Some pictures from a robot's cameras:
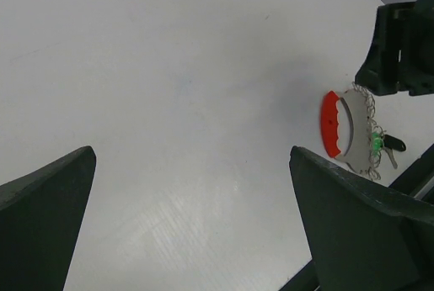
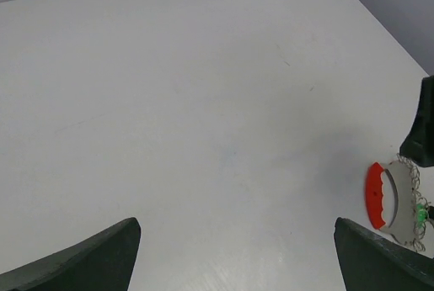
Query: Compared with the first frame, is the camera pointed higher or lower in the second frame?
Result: higher
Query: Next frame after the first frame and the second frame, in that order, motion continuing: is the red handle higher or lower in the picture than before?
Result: lower
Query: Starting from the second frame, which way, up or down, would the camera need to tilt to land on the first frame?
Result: down
